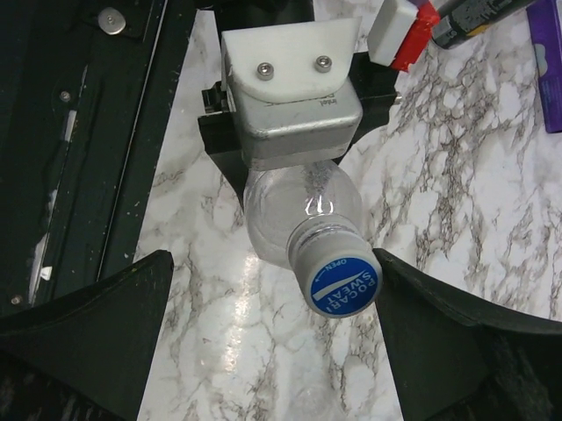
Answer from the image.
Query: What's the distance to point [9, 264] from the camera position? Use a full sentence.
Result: The camera is separated from point [9, 264] by 388 mm.
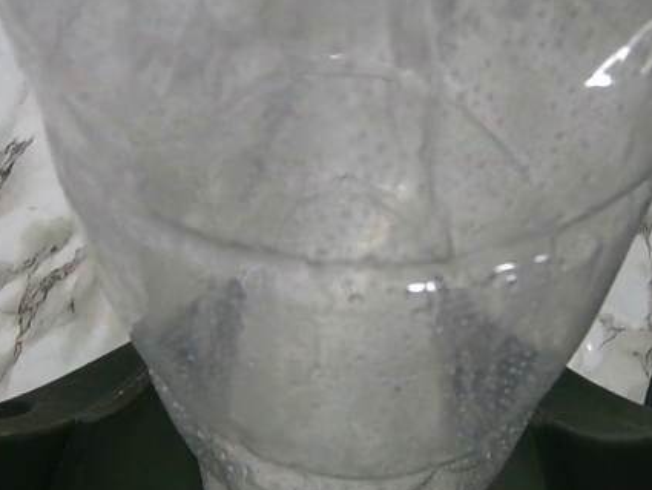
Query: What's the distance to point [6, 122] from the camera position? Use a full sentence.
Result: The camera is separated from point [6, 122] by 373 mm.
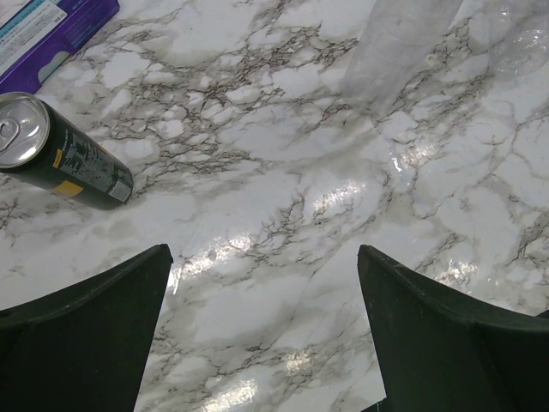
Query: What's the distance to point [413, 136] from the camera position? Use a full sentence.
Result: The camera is separated from point [413, 136] by 398 mm.
